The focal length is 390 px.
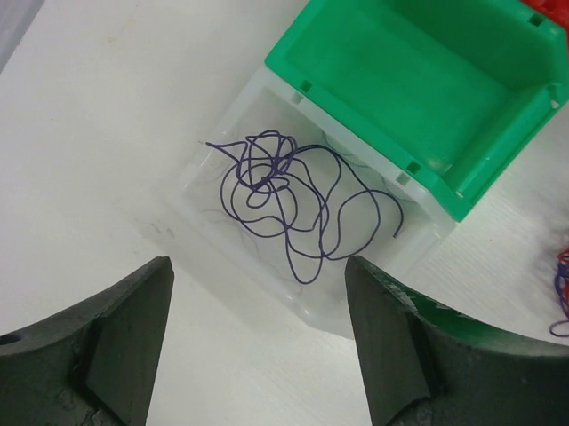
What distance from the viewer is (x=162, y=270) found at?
0.419ft

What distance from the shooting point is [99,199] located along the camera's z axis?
37.2 centimetres

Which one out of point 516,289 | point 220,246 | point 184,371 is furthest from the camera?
point 184,371

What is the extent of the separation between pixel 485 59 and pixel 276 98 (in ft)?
0.52

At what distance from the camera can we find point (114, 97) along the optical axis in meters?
0.37

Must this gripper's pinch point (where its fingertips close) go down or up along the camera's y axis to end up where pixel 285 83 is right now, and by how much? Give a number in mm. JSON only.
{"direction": "up", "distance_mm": 107}

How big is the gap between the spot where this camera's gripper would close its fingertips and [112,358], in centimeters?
7.1

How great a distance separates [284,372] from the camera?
34.8cm

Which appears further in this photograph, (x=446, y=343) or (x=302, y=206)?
(x=302, y=206)

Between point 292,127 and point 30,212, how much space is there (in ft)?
0.94

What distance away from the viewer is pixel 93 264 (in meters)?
0.38

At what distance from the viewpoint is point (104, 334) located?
8.2cm

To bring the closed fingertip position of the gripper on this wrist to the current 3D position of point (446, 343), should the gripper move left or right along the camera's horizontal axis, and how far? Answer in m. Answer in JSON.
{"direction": "right", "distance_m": 0.039}

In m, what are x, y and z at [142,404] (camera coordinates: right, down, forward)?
(-0.041, 0.056, 0.109)

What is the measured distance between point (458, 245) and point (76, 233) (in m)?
0.36

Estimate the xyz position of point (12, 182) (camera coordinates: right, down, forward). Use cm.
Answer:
(-28.8, -3.2, 38.7)

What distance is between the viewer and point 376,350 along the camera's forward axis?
0.11 meters

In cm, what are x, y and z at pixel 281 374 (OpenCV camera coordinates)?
(-0.3, 14.7, 34.8)

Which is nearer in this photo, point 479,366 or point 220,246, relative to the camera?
point 479,366

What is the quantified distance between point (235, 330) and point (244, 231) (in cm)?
9.3

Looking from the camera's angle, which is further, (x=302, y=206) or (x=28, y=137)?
(x=28, y=137)

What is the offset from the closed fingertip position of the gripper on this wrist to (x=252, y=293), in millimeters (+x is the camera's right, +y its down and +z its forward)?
(-20, 55, 202)

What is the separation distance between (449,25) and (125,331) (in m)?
0.30

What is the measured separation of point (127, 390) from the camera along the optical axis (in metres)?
0.10

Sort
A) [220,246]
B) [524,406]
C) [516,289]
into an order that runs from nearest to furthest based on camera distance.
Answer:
[524,406] → [220,246] → [516,289]

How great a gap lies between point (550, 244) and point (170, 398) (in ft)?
1.18

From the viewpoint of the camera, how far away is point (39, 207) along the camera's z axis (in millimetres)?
383
